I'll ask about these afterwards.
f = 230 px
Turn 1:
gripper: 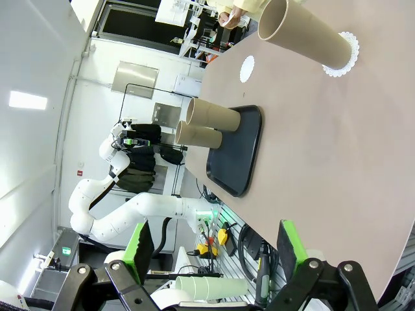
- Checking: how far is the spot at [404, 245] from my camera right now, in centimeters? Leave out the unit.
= 21
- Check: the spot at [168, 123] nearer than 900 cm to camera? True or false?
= True
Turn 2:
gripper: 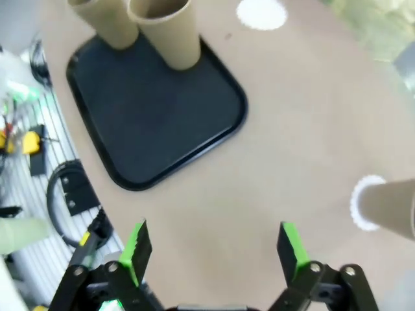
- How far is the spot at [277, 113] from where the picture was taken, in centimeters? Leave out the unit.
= 37
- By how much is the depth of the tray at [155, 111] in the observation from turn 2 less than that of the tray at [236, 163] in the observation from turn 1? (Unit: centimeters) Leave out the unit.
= 32
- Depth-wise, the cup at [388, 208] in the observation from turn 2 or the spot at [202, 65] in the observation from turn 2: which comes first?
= cup at [388, 208] in the observation from turn 2
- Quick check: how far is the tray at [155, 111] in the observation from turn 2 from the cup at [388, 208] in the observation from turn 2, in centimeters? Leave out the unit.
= 39
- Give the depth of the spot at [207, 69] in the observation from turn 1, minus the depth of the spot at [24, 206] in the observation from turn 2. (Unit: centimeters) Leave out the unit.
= 66
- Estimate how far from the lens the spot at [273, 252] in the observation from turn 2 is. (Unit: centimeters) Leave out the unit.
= 35
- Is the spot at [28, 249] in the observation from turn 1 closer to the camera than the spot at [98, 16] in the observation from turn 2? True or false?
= False
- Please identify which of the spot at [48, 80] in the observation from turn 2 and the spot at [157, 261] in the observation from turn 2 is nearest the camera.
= spot at [157, 261] in the observation from turn 2
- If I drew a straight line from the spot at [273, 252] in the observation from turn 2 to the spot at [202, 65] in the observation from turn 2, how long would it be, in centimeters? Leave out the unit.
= 34
